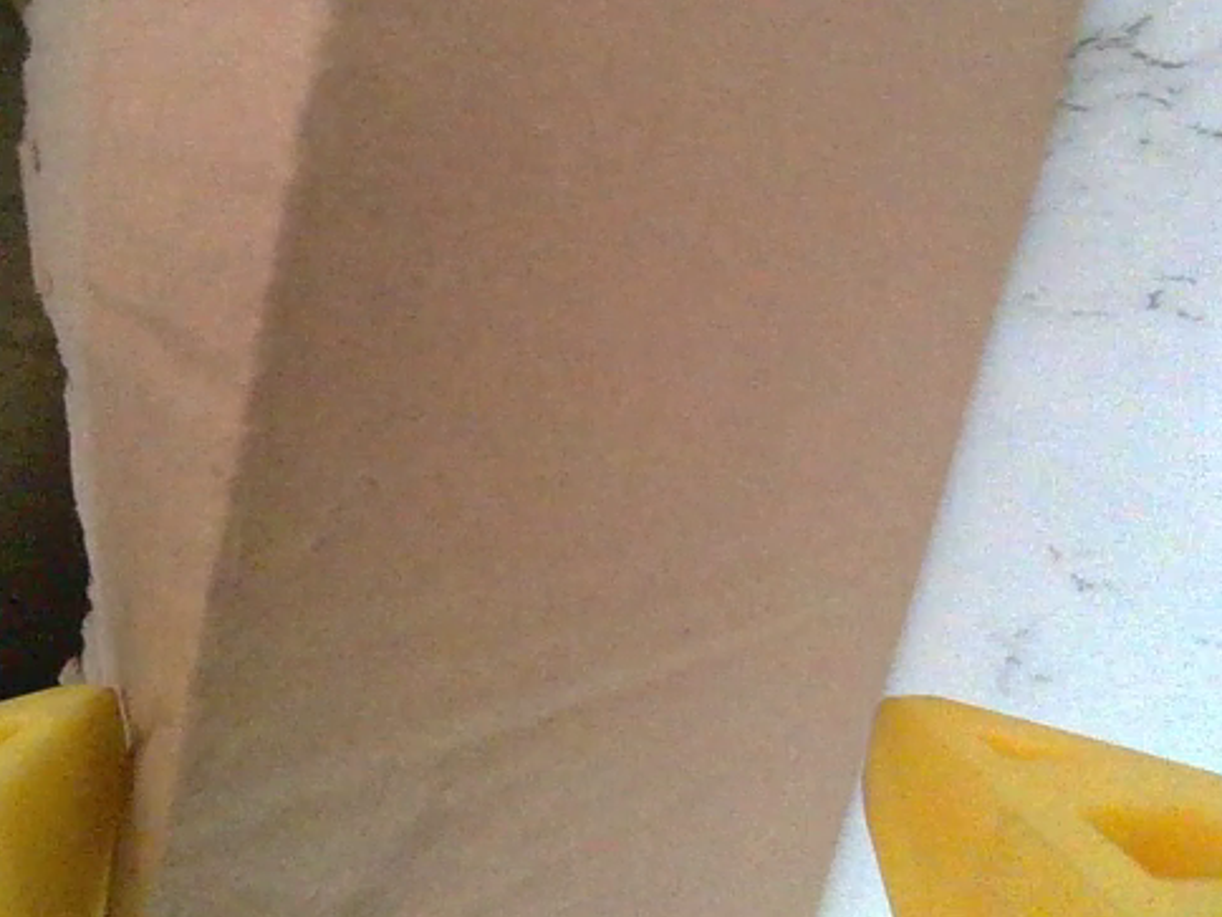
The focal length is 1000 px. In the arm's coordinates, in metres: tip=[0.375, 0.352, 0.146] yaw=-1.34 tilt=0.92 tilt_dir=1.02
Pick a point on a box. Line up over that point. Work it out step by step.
Box: at (533, 137)
Where the gripper would land: (980, 634)
Error right in the image ≈ 0.012 m, ignoring height (the point only appears left of the landing spot because of the viewpoint)
Error up in the image ≈ 0.054 m
Image right, in the arm's axes = (cos(yaw), sin(yaw)) = (cos(-1.34), sin(-1.34)) = (0.229, -0.973)
Image up, in the arm's axes = (-sin(yaw), cos(yaw)) = (0.973, 0.229)
Move = error right * image right + error up * image up = 0.012 * (0.229, -0.973) + 0.054 * (0.973, 0.229) = (0.055, 0.001) m
Target = tip + move = (0.375, 0.352) + (0.055, 0.001) = (0.430, 0.353) m
Distance to move = sqrt(0.055^2 + 0.001^2) = 0.055 m
Lined up already (within 0.02 m)? 0.055 >= 0.02, so no
